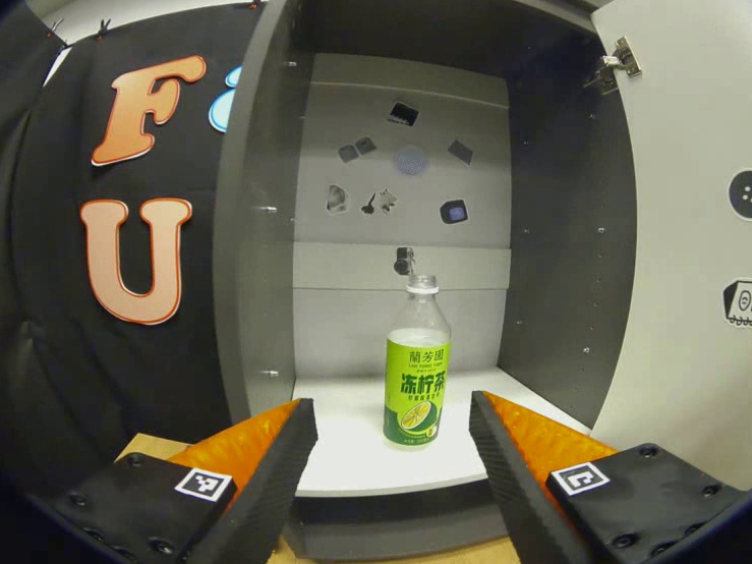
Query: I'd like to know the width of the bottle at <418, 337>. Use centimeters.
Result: 1.6 centimeters
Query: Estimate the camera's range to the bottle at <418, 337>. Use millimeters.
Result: 80 millimeters
